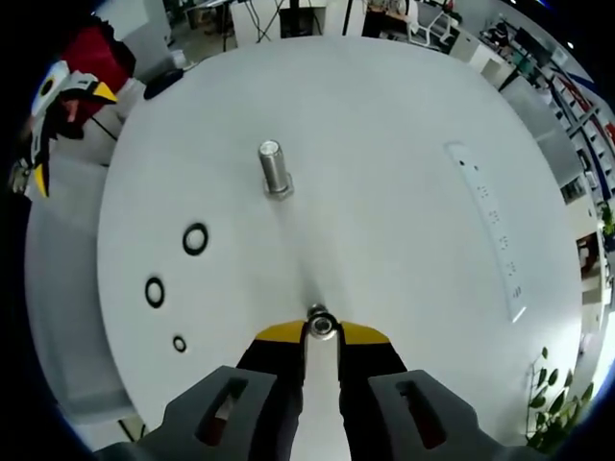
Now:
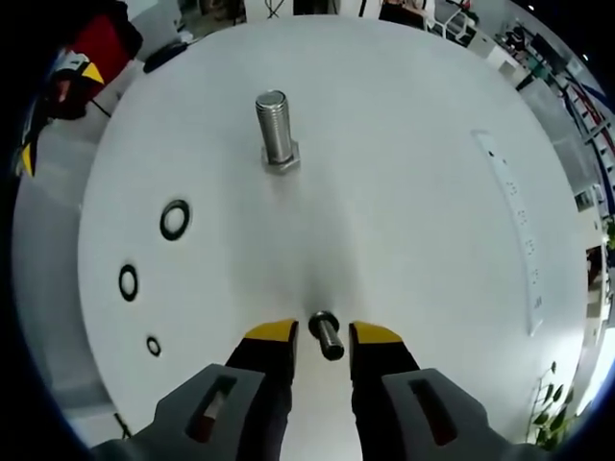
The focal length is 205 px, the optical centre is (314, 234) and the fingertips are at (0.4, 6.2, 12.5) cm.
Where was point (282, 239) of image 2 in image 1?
[284, 253]
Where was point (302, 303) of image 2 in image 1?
[302, 307]
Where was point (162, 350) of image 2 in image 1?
[188, 347]
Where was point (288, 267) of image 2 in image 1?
[289, 277]
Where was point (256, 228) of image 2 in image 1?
[262, 244]
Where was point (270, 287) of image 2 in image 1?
[276, 293]
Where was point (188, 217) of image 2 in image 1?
[207, 236]
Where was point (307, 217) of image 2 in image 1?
[301, 234]
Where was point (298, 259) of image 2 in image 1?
[296, 270]
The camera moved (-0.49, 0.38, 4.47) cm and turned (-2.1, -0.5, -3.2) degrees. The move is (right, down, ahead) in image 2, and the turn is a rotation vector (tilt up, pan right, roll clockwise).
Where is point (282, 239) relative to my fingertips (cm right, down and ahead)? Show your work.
Same point in image 1: (284, 253)
Lens distortion: small
With the camera's turn undone = (284, 253) rotated by (2.1, 0.5, 3.2) degrees = (285, 244)
Shift in y = 244 - 239 = 5 px, too small to triangulate
Depth by eye ≈ 14.4 cm
Right of the camera = (x - centre x) × depth / focal length = (282 - 314) × 14.4 / 205 = -2.2 cm
Down from the camera = (y - centre y) × depth / focal length = (239 - 234) × 14.4 / 205 = 0.4 cm
Offset = (right, down, depth) - fingertips = (-2.2, 0.4, 14.4) - (0.4, 6.2, 12.5) = (-2.6, -5.8, 1.9) cm
Would the fingertips close on that exact spot? no
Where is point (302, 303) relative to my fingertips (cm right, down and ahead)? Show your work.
Same point in image 1: (302, 307)
Lens distortion: small
With the camera's turn undone = (302, 307) rotated by (2.1, 0.5, 3.2) degrees = (300, 298)
Shift in y = 298 - 303 = -5 px, too small to triangulate
Depth by eye ≈ 13.4 cm
Right of the camera ≈ -0.9 cm
Down from the camera ≈ 4.7 cm
Offset = (right, down, depth) - fingertips = (-0.9, 4.7, 13.4) - (0.4, 6.2, 12.5) = (-1.3, -1.5, 0.9) cm
Would the fingertips close on that exact spot? maybe
